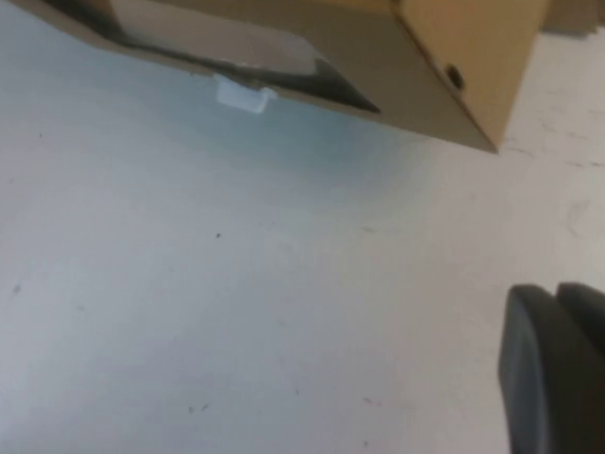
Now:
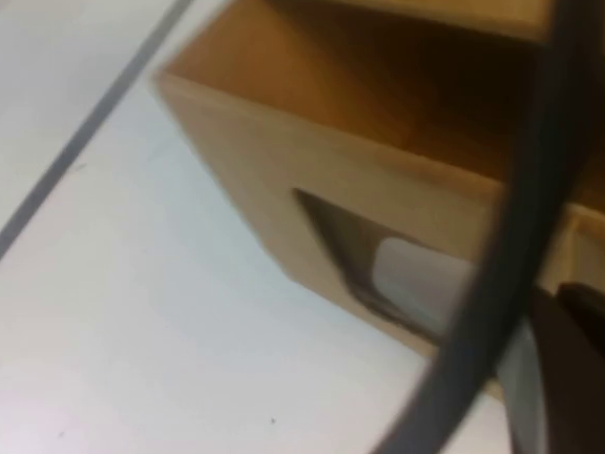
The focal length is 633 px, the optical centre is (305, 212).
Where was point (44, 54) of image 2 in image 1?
out of view
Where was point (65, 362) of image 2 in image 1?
[9, 86]
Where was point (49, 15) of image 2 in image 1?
out of view
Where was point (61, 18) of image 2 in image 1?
out of view
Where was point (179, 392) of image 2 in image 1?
[101, 77]
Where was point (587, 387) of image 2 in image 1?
on the gripper
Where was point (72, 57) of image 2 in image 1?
out of view
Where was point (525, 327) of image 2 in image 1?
on the gripper
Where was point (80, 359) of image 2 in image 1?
[20, 81]
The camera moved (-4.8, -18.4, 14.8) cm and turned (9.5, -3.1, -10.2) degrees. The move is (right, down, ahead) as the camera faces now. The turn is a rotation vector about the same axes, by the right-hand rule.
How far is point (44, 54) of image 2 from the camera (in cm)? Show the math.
Match in image 1: out of view, so can't triangulate
Estimated depth ≈ 73.4 cm
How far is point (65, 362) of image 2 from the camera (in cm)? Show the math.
Match in image 1: (9, 86)
Lens distortion: small
Without the rotation = (9, 86) rotated by (-9.5, 3.1, 10.2) degrees = (73, 149)
Disparity in y = 149 - 362 = -213 px
Pixels from centre = 149 - 212 = -63 px
Depth = (focal length · move down - pixels from centre · move ahead) / disparity = (633 · (-18.4) - (-63) · 14.8) / (-213) = (-11647.2 - (-932.4)) / (-213) = -10714.8 / (-213) = 50.3 cm
